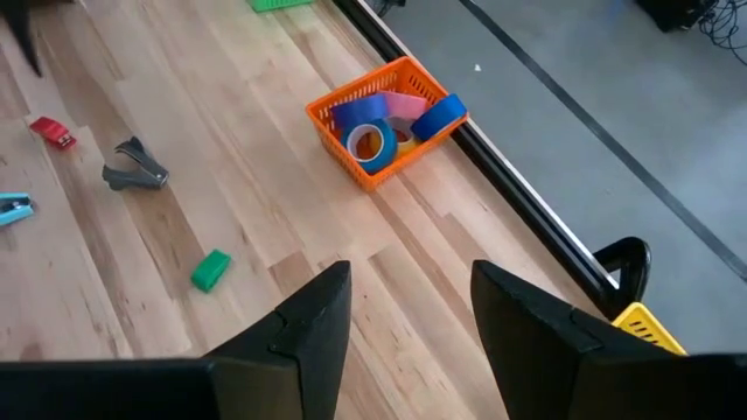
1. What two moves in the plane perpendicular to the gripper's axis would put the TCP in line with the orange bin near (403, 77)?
1.7cm right, then 4.5cm up.
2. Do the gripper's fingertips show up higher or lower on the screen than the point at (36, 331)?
Higher.
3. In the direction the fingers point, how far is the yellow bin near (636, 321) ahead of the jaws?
Approx. 20.4cm.
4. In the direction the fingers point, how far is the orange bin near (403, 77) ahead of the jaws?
Approx. 40.2cm.
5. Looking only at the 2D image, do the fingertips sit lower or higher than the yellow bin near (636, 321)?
Higher.
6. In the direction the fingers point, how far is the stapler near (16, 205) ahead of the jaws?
Approx. 23.6cm.
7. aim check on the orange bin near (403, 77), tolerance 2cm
No
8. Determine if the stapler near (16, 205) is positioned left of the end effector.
Yes
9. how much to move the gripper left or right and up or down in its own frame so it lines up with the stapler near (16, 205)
35.5cm left, then 6.5cm down.
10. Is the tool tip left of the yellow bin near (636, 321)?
Yes
